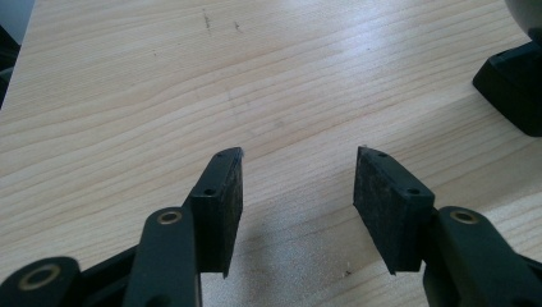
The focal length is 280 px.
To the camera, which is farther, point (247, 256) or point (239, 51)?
point (239, 51)

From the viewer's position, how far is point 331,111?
0.509ft

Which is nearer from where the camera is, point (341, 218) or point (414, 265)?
point (414, 265)

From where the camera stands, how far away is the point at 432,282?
0.220 ft

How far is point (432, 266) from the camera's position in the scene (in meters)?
0.067

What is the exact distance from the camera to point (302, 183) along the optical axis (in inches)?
5.24

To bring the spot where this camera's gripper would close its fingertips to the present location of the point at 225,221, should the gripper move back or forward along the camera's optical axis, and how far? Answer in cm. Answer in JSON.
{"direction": "back", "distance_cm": 3.7}

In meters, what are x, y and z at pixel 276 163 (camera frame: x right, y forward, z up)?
(0.003, 0.141, -0.005)

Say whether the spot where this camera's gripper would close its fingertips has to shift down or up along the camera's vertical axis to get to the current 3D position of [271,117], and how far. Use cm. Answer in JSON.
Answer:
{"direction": "up", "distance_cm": 2.8}

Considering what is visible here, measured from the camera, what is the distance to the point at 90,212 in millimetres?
137

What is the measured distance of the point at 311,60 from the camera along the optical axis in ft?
0.593

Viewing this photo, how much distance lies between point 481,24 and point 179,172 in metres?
0.213

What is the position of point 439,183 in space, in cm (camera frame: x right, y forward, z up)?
(7.6, 12.6, -1.4)

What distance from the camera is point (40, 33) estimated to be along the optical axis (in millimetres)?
235

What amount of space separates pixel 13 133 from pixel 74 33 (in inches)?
4.10

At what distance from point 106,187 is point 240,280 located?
8.7 cm

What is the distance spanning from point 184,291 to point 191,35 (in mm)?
204

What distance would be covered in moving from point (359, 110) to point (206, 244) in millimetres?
114

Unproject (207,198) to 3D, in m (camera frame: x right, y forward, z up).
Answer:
(-0.016, 0.071, -0.012)

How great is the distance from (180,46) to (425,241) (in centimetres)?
19.8

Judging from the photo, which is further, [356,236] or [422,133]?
[422,133]

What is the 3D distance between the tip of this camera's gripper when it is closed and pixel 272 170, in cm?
2.7

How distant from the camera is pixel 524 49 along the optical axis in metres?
0.144

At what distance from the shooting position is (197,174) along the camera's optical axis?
142mm

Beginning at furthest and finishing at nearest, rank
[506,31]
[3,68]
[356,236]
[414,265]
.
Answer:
[3,68] > [506,31] > [356,236] > [414,265]

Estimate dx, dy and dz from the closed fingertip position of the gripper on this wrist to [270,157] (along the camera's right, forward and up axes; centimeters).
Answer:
(-1.0, 3.0, 0.5)

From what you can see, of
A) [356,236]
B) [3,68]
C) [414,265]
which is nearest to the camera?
[414,265]
